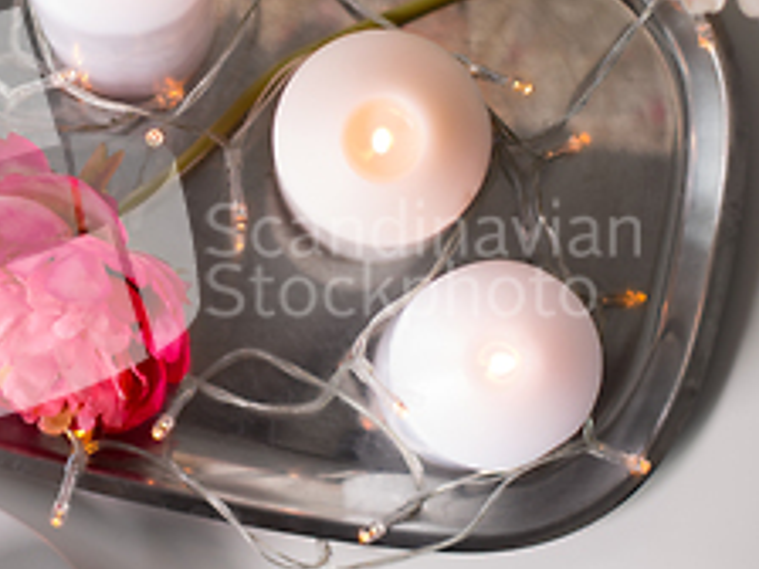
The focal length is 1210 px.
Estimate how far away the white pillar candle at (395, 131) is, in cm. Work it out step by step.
Opposite edges: (378, 30), (378, 260)
True size ~ 7.3 cm
Size in pixels = 260 - 30 = 230 px
Depth = focal length * true size / size in pixels = 1210 * 7.3 / 230 = 38.4 cm
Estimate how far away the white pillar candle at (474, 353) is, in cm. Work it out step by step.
Opposite edges: (373, 366), (602, 366)
True size ~ 7.2 cm
Size in pixels = 602 - 373 = 229 px
Depth = focal length * true size / size in pixels = 1210 * 7.2 / 229 = 38.0 cm
